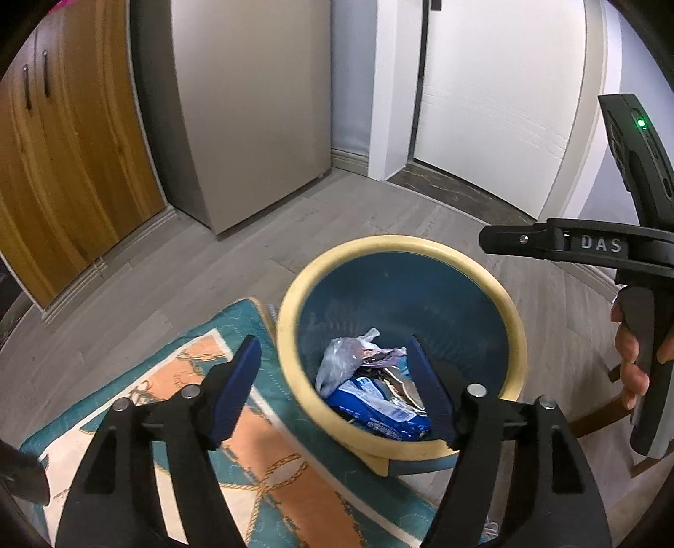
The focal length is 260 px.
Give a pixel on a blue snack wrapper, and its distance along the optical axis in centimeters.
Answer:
(379, 411), 31.4 centimeters

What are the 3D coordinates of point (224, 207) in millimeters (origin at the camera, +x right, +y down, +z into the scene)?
(-315, -198, 683)

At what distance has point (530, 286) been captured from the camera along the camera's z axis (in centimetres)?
62.5

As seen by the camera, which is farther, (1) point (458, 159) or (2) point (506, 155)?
(1) point (458, 159)

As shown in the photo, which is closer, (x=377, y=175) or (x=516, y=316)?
(x=516, y=316)

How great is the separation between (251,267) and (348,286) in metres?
0.409

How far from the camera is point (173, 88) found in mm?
395

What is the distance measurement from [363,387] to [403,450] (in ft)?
0.724

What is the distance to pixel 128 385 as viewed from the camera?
20.5 centimetres

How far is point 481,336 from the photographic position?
11.23 inches

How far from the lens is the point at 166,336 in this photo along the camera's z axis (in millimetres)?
510

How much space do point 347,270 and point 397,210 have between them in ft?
2.009

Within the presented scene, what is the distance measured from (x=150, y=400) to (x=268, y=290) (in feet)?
1.400

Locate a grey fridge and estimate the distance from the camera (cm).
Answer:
[253,106], 57.5 cm

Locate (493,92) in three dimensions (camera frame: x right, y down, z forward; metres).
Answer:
(0.663, -0.766, 0.716)

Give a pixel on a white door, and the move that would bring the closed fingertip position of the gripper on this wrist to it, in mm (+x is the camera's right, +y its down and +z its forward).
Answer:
(506, 106), offset (711, -738, 586)

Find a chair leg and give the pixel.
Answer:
(598, 417)

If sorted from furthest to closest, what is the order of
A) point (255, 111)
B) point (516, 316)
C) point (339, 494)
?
point (255, 111), point (516, 316), point (339, 494)

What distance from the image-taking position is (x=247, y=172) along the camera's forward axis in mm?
687

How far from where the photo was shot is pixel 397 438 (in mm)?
279

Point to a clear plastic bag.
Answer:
(337,358)

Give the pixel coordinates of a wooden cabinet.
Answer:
[63,148]

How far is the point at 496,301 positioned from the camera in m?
0.264
